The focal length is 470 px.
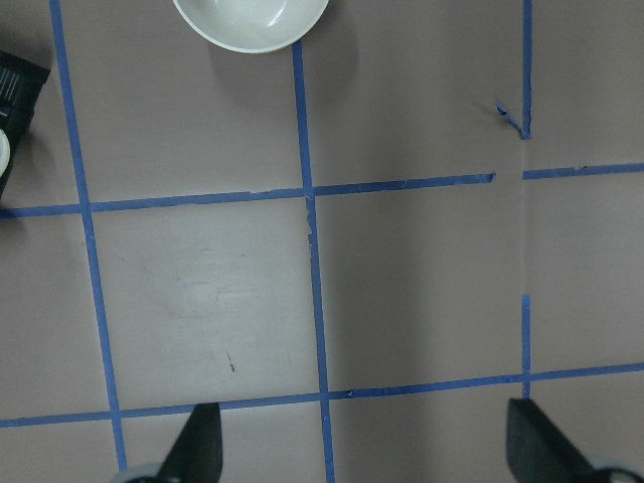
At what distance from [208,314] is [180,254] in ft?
0.24

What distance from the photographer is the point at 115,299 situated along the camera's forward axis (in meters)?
0.52

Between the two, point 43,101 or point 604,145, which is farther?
point 604,145

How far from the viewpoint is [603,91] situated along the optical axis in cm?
50.5

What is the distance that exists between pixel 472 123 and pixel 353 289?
0.22 m

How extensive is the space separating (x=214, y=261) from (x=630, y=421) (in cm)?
53.7

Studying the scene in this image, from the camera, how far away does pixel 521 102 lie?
19.80 inches

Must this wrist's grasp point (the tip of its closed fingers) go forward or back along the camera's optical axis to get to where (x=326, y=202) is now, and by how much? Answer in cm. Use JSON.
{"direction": "forward", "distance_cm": 35.0}

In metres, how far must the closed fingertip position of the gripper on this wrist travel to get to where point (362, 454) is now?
0.45

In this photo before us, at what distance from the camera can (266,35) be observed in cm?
45.9

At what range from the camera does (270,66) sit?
486 mm

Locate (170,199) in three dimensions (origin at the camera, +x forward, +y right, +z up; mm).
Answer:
(502, -166, 47)

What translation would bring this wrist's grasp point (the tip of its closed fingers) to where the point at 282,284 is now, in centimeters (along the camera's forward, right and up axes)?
(36.2, -6.0, 1.2)

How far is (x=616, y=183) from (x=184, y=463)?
559 millimetres

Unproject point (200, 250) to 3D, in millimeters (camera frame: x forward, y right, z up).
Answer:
(512, -136, -7)

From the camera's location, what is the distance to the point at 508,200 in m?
0.52

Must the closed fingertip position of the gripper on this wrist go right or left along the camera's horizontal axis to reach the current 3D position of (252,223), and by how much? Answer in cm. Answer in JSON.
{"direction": "left", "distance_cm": 9.2}

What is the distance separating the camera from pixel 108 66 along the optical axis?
0.48 m

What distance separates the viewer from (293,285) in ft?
1.72

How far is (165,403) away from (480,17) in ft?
1.79

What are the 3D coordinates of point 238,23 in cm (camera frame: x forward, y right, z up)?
(46.6, -8.6, 22.0)

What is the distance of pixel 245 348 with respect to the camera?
1.746ft

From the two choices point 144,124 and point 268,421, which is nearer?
point 144,124

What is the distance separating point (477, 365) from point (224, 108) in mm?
407

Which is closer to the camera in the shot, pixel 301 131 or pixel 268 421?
pixel 301 131
